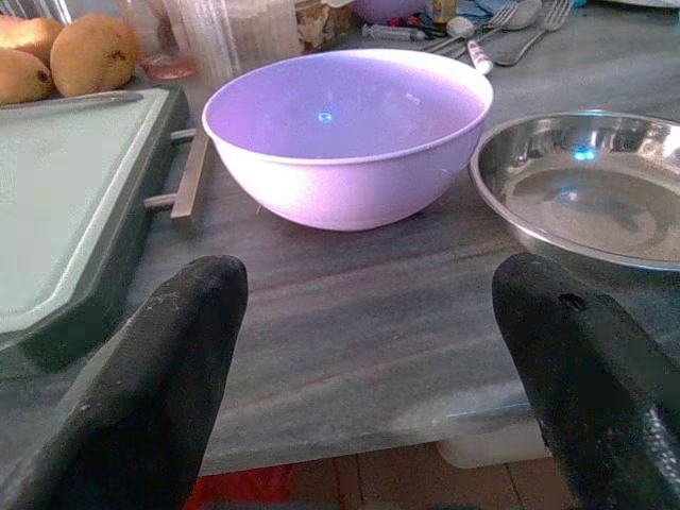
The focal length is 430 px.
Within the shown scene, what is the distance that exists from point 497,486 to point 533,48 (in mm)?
720

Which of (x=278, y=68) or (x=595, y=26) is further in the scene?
(x=595, y=26)

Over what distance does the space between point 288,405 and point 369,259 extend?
0.080 meters

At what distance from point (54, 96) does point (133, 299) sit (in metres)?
0.296

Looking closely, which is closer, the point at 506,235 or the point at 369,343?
the point at 369,343

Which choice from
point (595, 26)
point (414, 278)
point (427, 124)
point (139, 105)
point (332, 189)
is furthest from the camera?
point (595, 26)

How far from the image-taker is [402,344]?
0.168 m

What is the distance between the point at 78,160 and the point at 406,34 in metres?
0.359

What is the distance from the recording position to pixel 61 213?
223 mm

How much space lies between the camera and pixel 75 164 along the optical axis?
0.267 metres

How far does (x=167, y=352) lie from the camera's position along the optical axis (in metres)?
0.062

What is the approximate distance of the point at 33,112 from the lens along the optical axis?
0.344 meters

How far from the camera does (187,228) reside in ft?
0.755

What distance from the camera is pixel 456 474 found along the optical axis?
0.792m

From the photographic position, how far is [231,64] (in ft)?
1.114

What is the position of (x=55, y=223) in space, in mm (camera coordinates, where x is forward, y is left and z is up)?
(216, 147, 16)

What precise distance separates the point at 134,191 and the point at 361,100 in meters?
0.141

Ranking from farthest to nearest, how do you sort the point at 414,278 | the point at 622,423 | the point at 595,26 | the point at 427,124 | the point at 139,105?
the point at 595,26 → the point at 139,105 → the point at 427,124 → the point at 414,278 → the point at 622,423

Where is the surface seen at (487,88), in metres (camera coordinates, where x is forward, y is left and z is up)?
(0.203, -0.067, 0.079)

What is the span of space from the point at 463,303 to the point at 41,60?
463mm

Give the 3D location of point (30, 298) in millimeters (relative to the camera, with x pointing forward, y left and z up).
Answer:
(174, 129, -18)

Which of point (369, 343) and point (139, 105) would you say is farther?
point (139, 105)

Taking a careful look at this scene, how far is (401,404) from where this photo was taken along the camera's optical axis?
15.0 cm
